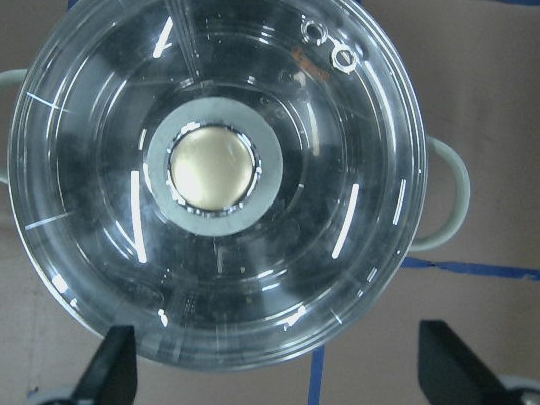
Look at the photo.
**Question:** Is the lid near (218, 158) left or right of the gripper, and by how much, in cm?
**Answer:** It comes to 2.1 cm to the left.

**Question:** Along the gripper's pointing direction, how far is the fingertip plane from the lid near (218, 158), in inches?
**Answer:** 2.3 in ahead.

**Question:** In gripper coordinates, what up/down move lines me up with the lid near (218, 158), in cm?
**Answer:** Shift 5.4 cm up.

